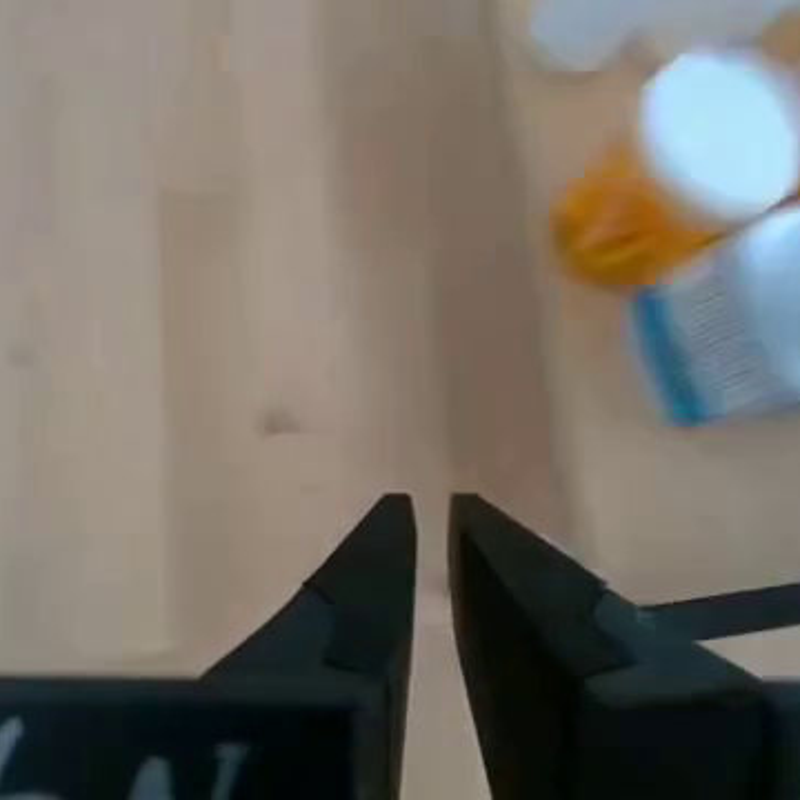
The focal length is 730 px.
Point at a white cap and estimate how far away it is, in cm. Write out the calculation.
Position in the image: (723, 132)
Edges: (725, 52), (725, 221)
Size in the image = 221 − 52 = 169 px
Actual size ≈ 4.6 cm
Depth = focal length × actual size / size in the image = 730 × 4.6 / 169 = 19.9 cm
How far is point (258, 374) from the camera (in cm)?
36.2
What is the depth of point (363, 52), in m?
0.404
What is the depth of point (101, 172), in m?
0.364
